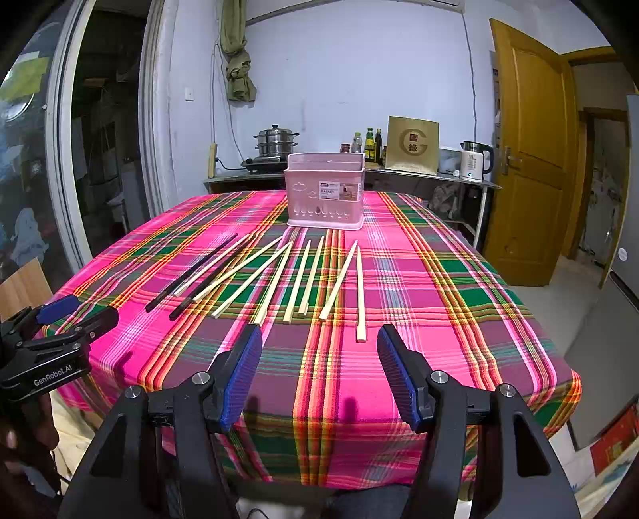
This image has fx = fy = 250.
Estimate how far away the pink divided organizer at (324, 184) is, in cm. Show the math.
Actual size ≈ 14.0 cm
Edges: (286, 191), (362, 191)
Size in pixels = 362 - 286 = 76 px
Distance = focal length · actual size / size in pixels = 250 · 14.0 / 76 = 46.1 cm
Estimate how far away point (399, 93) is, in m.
1.345
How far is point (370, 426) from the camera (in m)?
0.142
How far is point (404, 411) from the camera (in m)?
0.070
